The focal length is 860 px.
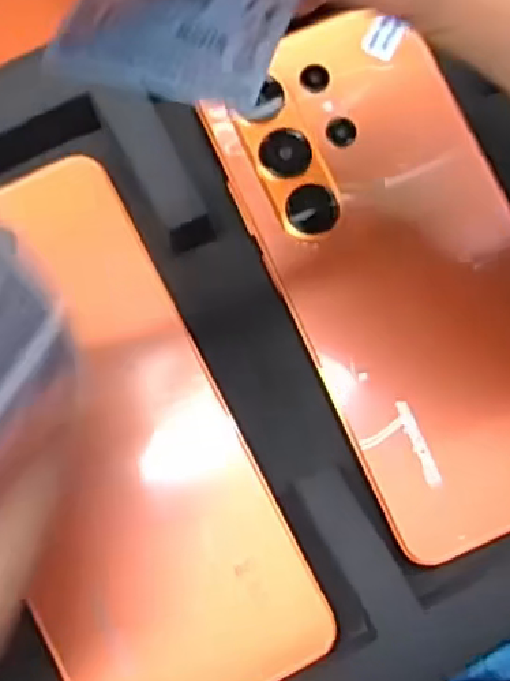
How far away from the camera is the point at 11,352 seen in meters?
0.153

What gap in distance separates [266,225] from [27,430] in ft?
0.380

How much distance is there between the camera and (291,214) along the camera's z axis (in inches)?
10.69

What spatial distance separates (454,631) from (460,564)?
2.1 cm

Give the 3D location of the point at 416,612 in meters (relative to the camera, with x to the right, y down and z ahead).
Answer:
(0.045, 0.076, 0.235)

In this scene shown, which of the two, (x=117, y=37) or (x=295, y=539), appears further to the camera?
(x=295, y=539)

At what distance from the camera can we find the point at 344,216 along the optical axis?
274 millimetres

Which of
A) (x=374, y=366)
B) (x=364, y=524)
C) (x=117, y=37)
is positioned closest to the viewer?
(x=117, y=37)

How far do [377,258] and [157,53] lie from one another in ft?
0.466

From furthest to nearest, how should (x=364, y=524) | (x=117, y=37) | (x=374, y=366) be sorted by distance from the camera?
(x=374, y=366), (x=364, y=524), (x=117, y=37)

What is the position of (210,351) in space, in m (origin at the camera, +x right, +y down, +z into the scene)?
(-0.014, 0.003, 0.266)

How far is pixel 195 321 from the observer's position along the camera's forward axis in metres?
0.268

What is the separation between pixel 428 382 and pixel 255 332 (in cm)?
5.6

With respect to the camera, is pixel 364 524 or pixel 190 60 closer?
pixel 190 60

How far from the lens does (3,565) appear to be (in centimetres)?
17.5

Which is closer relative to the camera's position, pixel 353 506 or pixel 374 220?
pixel 353 506

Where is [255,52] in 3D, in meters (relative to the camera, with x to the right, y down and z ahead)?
(0.000, -0.049, 0.150)

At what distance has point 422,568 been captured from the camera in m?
0.249

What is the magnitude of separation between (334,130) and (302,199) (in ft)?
0.083

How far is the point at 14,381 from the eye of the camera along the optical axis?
153mm

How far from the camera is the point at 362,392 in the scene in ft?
0.859

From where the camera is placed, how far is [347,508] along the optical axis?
0.791 ft

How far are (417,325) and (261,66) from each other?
133 mm
